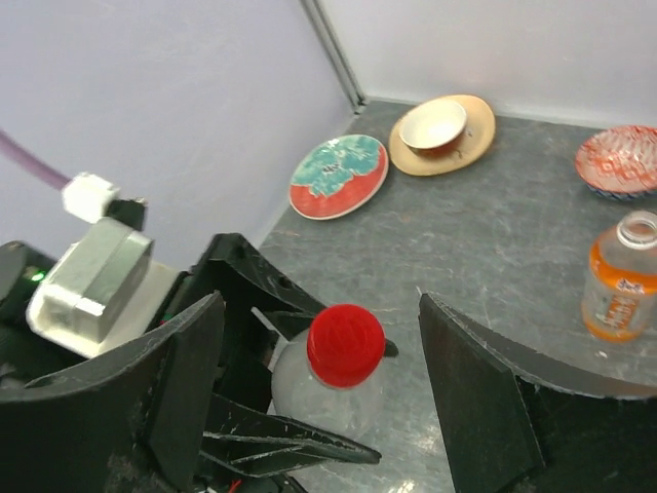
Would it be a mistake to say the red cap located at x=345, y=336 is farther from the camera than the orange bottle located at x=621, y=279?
yes

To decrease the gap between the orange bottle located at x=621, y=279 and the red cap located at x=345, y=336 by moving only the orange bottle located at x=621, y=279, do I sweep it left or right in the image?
left

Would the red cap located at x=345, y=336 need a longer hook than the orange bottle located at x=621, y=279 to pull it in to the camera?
no

